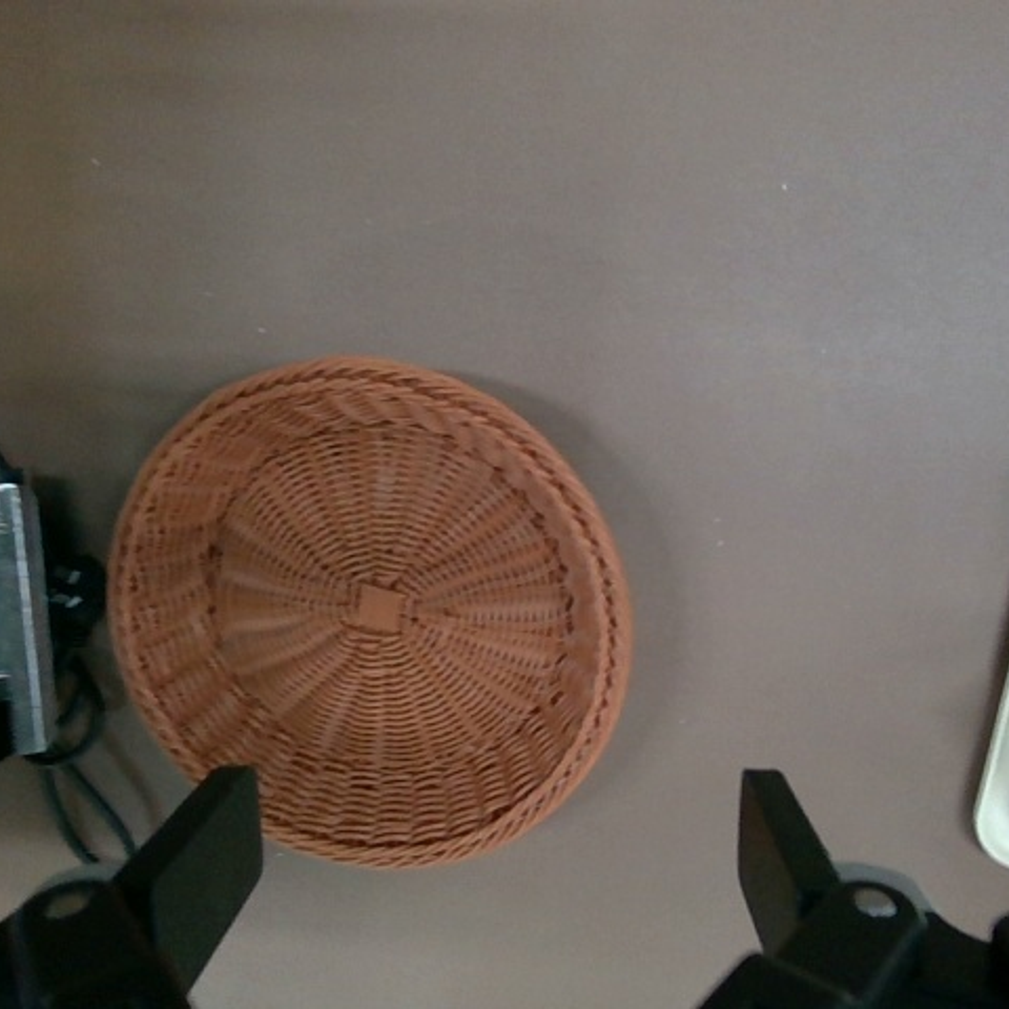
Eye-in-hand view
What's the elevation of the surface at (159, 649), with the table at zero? ~1.7 inches.
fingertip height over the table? ~12.5 inches.
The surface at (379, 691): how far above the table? ~0.7 inches.
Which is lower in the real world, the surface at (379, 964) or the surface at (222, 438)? The surface at (379, 964).
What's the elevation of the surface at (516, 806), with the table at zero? ~2.2 inches.
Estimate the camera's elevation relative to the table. ~18.3 inches.
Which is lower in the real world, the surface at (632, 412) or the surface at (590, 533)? The surface at (632, 412).
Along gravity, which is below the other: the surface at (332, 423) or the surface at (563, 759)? The surface at (332, 423).
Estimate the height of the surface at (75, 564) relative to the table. ~0.8 inches.
